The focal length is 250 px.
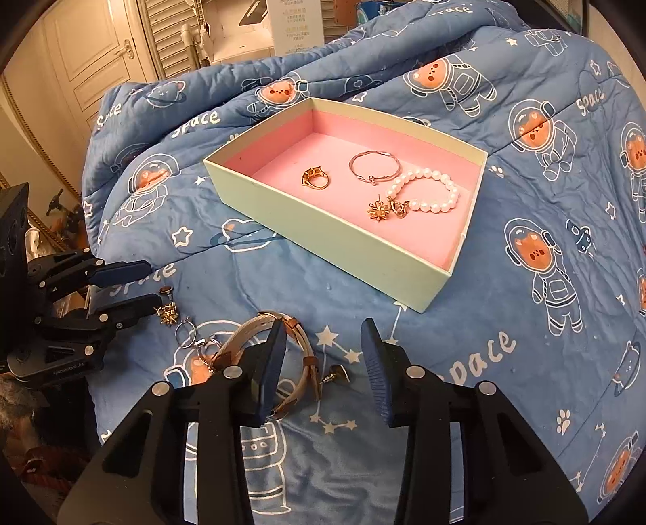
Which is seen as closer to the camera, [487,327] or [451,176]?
[487,327]

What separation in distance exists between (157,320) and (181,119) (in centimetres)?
27.1

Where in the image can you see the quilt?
(525, 364)

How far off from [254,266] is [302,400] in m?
0.10

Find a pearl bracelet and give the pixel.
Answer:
(428, 190)

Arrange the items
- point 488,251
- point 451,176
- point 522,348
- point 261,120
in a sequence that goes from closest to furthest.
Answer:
point 522,348
point 488,251
point 451,176
point 261,120

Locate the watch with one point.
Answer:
(299, 355)

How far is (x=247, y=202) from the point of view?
0.595 feet

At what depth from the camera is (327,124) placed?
0.838ft

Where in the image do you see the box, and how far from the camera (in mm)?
(323,238), 152 mm

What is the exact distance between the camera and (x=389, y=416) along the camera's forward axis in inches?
2.46

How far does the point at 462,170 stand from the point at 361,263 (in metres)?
0.15

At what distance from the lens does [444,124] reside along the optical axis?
24.9 cm

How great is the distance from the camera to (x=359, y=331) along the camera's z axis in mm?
144

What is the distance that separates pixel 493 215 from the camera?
7.47 inches

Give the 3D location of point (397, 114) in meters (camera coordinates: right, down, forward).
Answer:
(0.096, -0.187, 0.268)

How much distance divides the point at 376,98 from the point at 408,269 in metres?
0.26

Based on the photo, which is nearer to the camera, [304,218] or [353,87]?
[304,218]

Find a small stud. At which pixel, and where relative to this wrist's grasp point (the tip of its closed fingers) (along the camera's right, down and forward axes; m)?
(337, 374), offset (0.008, 0.028, 0.002)

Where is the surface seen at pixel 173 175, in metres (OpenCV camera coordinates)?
(-0.169, -0.096, 0.234)

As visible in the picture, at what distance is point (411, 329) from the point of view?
5.59 inches

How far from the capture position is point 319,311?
153mm
